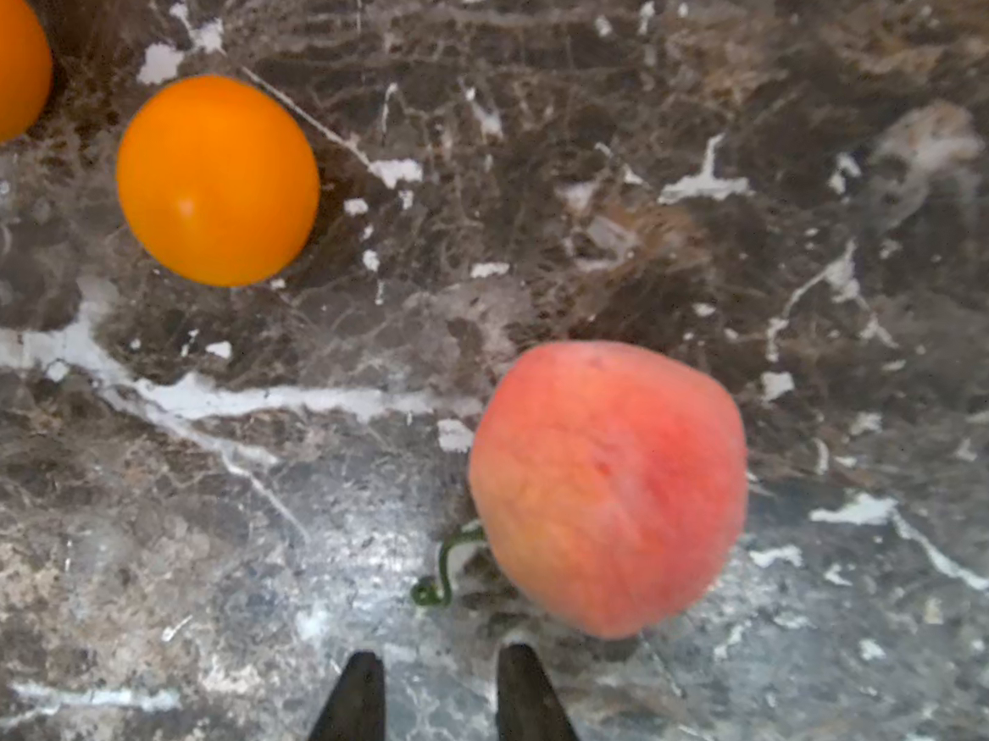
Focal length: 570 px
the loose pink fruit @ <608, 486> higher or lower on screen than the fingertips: higher
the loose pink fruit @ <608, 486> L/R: right
